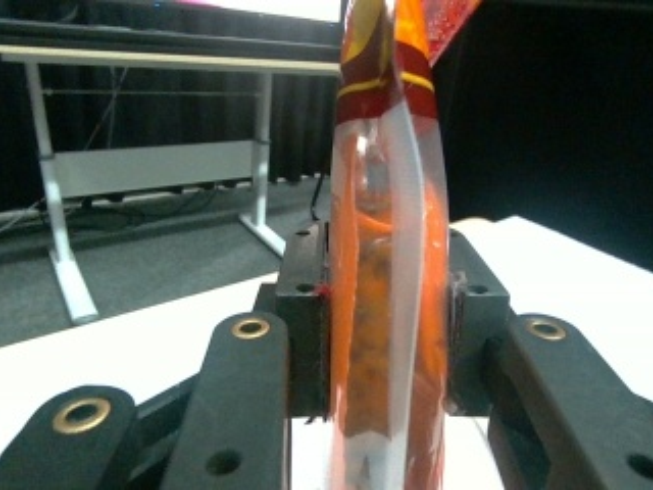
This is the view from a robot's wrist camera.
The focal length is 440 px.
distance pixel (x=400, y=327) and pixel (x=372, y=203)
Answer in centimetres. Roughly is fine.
Approximately 2 centimetres
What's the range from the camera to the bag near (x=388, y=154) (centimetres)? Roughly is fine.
Approximately 7 centimetres
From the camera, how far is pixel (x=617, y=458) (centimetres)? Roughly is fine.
Approximately 5 centimetres
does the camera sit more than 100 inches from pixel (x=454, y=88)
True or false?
False
